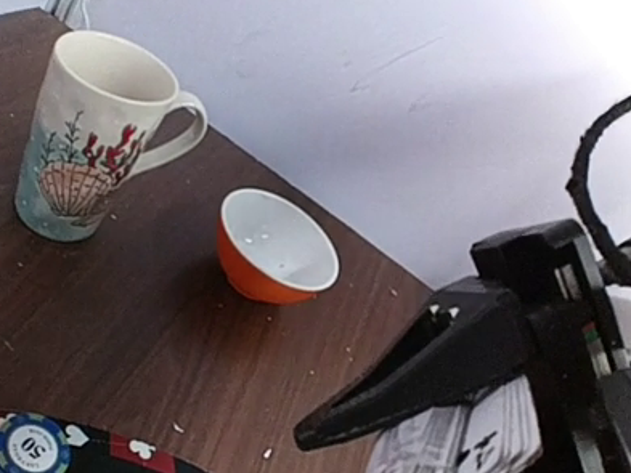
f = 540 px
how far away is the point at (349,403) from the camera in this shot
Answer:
~164 millimeters
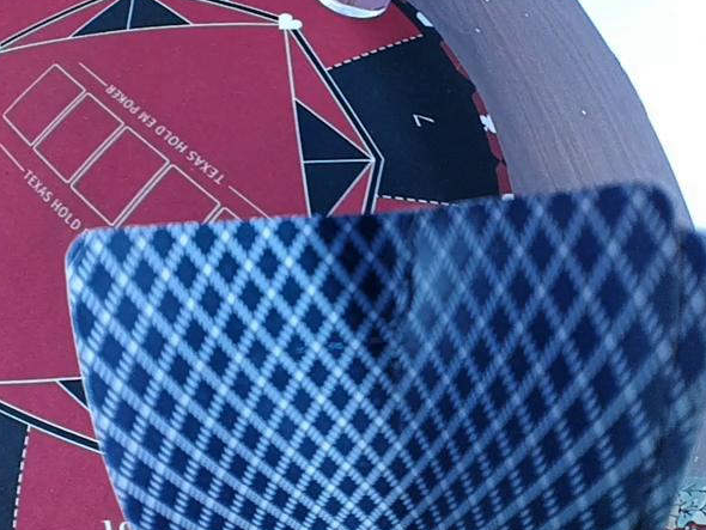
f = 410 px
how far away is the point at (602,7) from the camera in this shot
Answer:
~348 millimeters
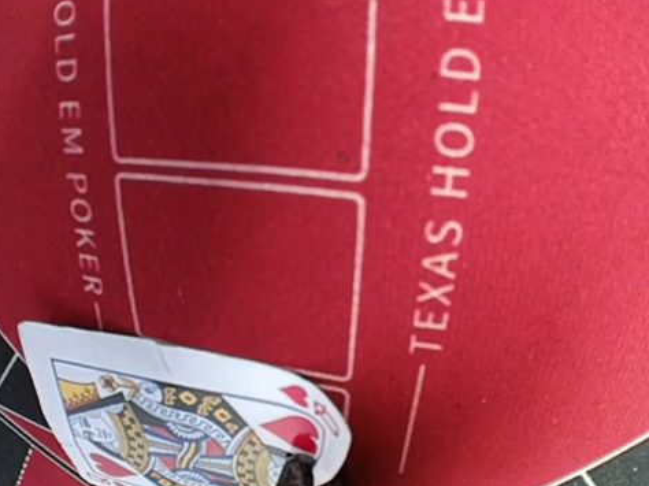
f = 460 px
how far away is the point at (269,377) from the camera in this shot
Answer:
~85 millimeters
